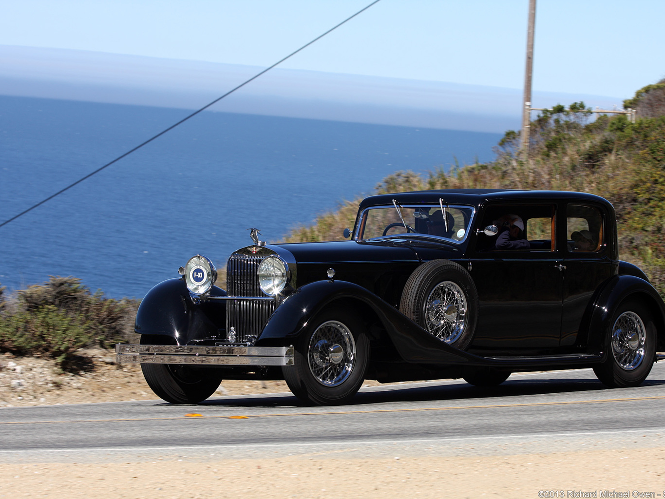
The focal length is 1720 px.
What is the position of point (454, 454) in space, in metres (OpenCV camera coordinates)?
(0.78, 1.31, 10.95)

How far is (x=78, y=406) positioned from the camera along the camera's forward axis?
56.8 ft

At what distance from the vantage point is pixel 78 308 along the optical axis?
77.6ft

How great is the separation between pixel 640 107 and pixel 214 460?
52986 mm

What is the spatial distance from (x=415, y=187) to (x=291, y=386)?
2716 centimetres

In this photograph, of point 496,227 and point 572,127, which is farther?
point 572,127

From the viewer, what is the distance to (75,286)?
948 inches

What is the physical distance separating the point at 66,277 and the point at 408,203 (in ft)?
26.1

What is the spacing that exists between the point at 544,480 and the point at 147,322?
22.0 ft

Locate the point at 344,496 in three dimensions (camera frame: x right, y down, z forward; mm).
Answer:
(62, 1302, 9054)

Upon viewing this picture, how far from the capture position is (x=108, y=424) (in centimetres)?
1390

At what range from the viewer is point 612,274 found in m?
18.7

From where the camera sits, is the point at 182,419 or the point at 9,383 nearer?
the point at 182,419

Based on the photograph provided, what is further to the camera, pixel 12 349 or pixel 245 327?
pixel 12 349

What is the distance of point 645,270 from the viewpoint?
103 ft

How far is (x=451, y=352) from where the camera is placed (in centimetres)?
1551

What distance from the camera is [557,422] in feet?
44.7

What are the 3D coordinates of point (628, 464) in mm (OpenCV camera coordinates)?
(1799, 1309, 10447)

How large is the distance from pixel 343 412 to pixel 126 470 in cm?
441

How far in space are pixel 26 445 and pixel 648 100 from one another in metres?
52.2

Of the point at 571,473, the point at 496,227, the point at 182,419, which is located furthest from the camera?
the point at 496,227

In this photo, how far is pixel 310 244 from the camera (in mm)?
16065

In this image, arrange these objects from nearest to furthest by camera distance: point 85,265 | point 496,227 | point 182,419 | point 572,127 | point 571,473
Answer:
point 571,473, point 182,419, point 496,227, point 572,127, point 85,265
